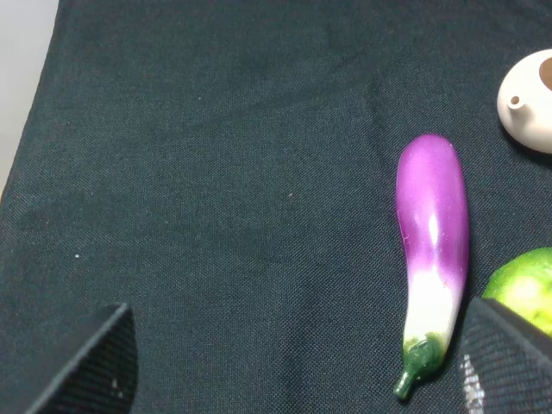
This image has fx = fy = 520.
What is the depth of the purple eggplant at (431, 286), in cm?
38.7
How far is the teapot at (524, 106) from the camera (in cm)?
42.0
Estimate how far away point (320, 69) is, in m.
0.494
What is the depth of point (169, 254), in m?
0.396
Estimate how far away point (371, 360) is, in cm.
35.1
